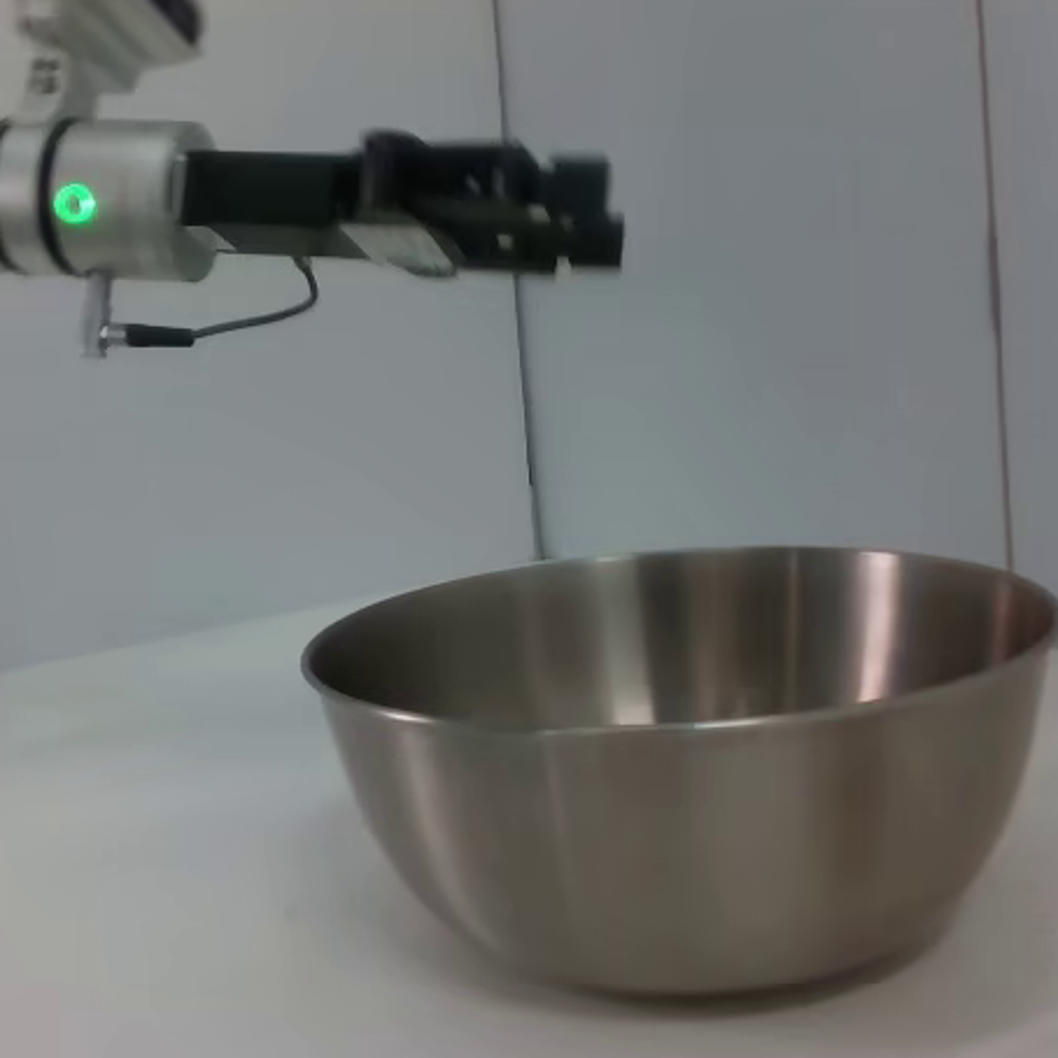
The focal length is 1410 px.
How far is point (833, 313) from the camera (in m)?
0.75
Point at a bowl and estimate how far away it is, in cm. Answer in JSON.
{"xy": [688, 779], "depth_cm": 33.6}
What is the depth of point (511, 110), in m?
0.98
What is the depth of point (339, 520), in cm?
96.4
